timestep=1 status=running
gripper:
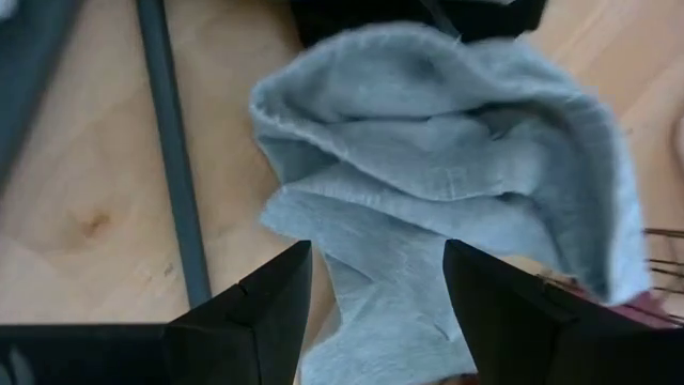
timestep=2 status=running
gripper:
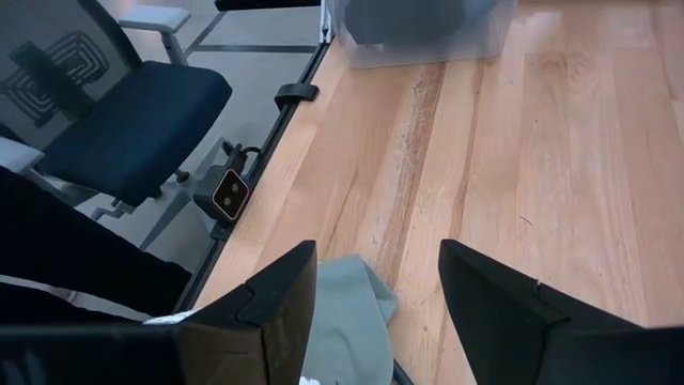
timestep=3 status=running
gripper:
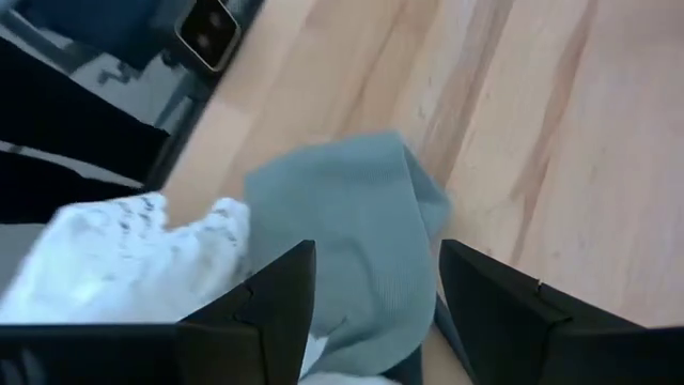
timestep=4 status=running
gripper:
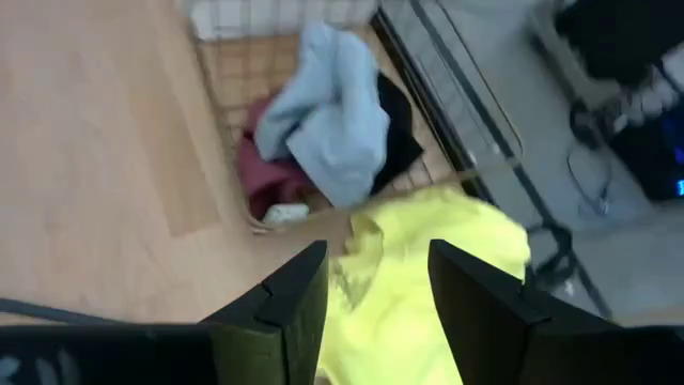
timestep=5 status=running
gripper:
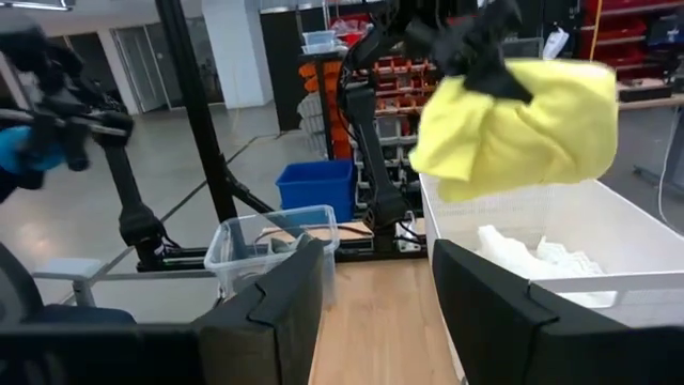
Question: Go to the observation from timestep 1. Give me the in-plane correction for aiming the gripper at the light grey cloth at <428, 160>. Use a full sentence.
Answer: The planar move that aligns the end effector with the light grey cloth at <428, 160> is 2.2 centimeters right and 2.1 centimeters up.

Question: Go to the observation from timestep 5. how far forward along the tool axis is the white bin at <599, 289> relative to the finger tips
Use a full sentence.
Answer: The fingertips would draw level with the white bin at <599, 289> after a forward move of 23.8 centimeters.

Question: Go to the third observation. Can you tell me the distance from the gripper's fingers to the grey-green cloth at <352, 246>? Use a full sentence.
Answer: Measured from the fingertips, the grey-green cloth at <352, 246> is 6.7 centimeters away.

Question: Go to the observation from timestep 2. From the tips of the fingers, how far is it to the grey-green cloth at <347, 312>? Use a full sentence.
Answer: Distance from the claw tips to the grey-green cloth at <347, 312> is estimated at 18.6 centimeters.

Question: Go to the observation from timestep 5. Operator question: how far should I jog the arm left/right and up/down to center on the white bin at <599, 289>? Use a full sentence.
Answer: The end effector points straight at the white bin at <599, 289> after shifting 28.5 centimeters right and 18.7 centimeters down.

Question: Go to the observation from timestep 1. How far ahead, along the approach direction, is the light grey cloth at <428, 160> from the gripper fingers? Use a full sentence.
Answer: Depth-wise, along the approach, the light grey cloth at <428, 160> lies in front of the fingers by 3.2 centimeters.

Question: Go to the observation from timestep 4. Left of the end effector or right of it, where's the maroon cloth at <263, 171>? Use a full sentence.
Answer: With the gripper as reference, the maroon cloth at <263, 171> sits to the left.

